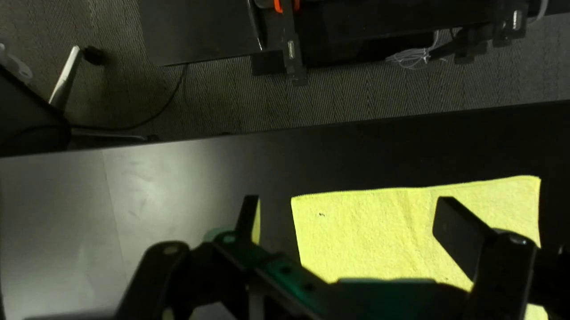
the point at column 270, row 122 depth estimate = 130.2 cm
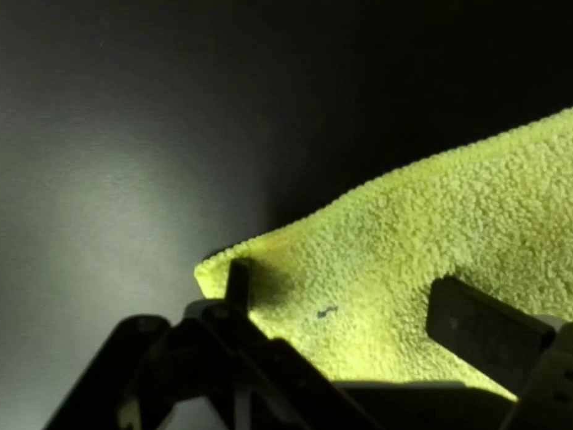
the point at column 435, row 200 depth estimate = 14.7 cm
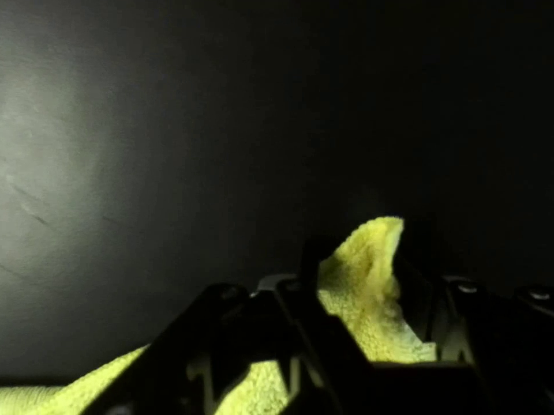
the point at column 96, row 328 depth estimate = 18.6 cm
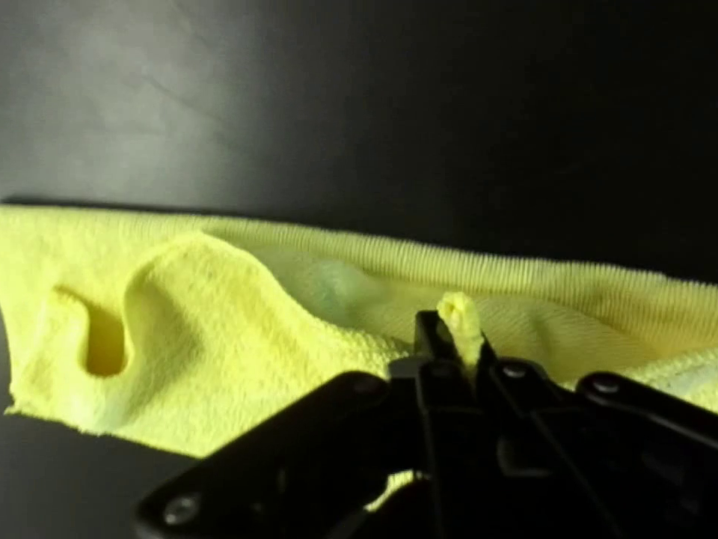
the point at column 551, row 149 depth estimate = 20.9 cm
